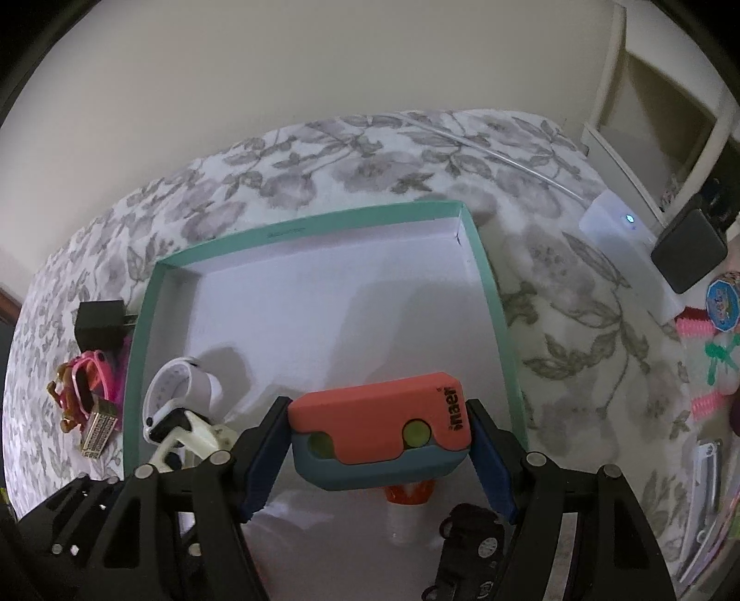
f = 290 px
From where the picture was taken, the spot at 380,173 is about 22.0 centimeters away.
Going straight from the spot at 380,173 to the soft quilted cover at 379,153 covers 3.3 centimeters.
The z-distance from the camera to the soft quilted cover at 379,153 is 23.3 centimeters.
Looking through the camera, the spot at 192,271 is about 19.1 centimeters away.
